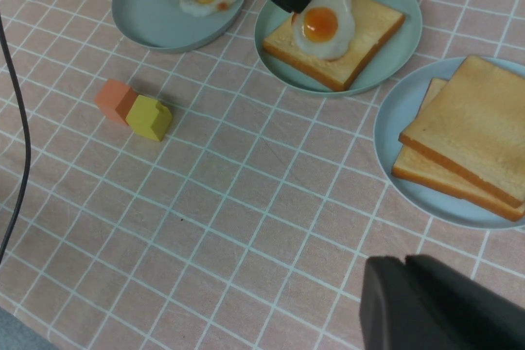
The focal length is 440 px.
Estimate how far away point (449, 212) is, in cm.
41.7
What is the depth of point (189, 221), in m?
0.467
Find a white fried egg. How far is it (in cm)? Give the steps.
Position in the image: (323, 25)
Endpoints: (292, 30), (354, 30)
Span in pixels = 354 - 292 = 62 px
Real span ≈ 6.6 cm
Depth = focal length · real span / span in pixels = 440 · 6.6 / 62 = 46.8 cm
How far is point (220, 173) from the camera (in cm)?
48.4
